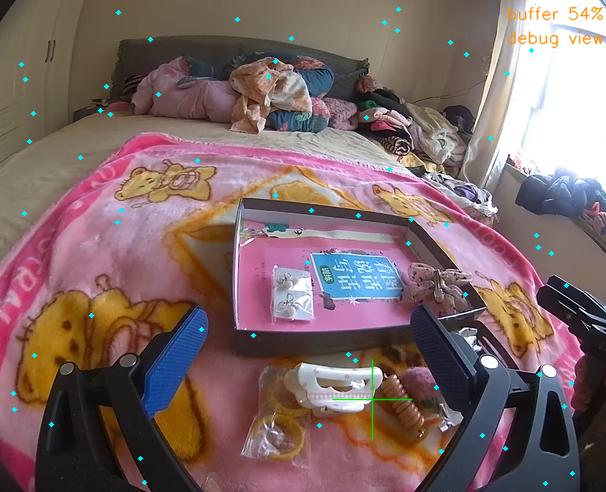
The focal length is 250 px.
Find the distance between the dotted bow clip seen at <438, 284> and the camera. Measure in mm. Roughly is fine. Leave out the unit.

277

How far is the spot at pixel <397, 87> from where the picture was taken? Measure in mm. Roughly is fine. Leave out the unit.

1984

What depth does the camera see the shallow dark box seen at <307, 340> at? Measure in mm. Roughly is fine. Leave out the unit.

192

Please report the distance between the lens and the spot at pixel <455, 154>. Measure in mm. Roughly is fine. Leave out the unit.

1527

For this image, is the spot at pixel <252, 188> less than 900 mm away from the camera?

yes

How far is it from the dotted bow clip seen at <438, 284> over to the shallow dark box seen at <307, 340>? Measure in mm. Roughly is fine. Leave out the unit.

186

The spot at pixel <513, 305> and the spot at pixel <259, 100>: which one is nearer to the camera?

spot at pixel <513, 305>

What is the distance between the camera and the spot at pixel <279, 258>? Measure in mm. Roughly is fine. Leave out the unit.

315

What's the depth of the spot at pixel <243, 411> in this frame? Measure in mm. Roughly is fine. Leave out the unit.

153

